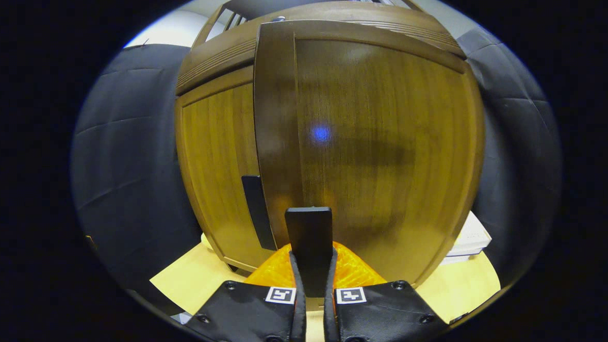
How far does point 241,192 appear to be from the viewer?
0.880ft

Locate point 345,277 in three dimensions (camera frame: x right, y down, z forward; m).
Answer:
(0.022, 0.068, 0.073)

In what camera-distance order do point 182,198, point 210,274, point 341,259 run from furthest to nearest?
point 182,198 > point 210,274 > point 341,259

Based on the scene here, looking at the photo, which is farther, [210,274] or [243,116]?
[210,274]

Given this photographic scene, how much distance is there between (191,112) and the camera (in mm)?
254

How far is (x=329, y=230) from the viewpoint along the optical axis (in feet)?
0.334

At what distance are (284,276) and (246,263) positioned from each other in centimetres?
37.7

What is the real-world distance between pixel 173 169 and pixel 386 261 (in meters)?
1.018

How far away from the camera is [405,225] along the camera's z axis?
0.206 m

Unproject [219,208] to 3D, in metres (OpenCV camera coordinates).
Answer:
(-0.174, 0.085, 0.302)

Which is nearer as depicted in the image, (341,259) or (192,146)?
(341,259)

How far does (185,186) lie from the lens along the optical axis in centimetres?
31.9

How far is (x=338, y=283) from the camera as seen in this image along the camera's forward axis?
2.67 inches

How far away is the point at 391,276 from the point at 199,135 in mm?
505

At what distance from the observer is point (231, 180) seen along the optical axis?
26.7cm

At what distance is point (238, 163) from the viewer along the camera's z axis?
25.2 cm

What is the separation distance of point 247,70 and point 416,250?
44.8 centimetres

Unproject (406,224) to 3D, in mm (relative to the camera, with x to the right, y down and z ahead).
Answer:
(154, 92, 205)

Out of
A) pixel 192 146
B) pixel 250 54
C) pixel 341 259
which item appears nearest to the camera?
pixel 341 259

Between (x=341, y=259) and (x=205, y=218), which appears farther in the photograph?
(x=205, y=218)

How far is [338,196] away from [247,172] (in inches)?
5.68

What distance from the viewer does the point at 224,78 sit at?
0.705 ft

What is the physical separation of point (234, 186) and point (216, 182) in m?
0.047
